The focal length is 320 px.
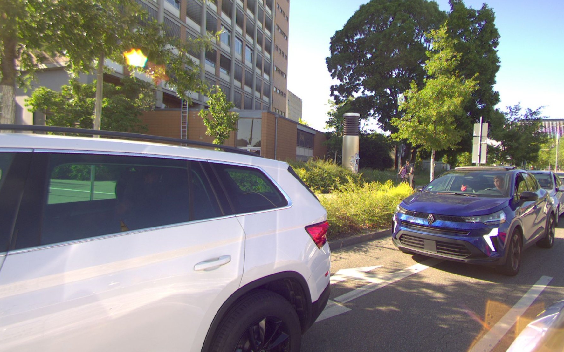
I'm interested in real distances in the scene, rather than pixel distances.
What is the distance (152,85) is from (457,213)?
4.82 meters

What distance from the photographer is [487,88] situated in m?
27.2

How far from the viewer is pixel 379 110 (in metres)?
32.4

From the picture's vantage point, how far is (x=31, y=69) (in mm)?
4247

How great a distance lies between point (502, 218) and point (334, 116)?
62.2ft

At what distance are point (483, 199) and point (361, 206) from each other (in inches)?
127

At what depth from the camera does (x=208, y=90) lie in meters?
4.90

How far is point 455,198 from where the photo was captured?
4.88 m

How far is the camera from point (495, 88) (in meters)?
28.1

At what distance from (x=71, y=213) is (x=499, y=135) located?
71.8 feet

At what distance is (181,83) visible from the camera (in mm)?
4467

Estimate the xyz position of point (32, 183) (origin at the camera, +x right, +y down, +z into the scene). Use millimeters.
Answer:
(-1039, 31, 1327)

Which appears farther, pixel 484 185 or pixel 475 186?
pixel 484 185

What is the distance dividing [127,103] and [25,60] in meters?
18.5

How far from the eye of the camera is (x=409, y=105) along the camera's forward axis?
11.2 m

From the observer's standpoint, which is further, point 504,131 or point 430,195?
point 504,131

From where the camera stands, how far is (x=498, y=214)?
14.6 ft

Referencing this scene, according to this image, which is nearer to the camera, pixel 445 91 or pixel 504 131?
pixel 445 91

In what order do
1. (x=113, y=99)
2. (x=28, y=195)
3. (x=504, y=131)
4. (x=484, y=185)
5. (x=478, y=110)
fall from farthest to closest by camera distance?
(x=478, y=110) → (x=113, y=99) → (x=504, y=131) → (x=484, y=185) → (x=28, y=195)

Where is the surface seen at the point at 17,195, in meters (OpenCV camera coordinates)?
(-1.10, 0.08, 1.33)

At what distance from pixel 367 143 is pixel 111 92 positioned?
29.1 metres

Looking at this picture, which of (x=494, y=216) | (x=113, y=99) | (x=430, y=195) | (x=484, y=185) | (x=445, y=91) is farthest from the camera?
(x=113, y=99)

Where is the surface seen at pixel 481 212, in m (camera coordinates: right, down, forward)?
(2.79, 0.49, 4.39)
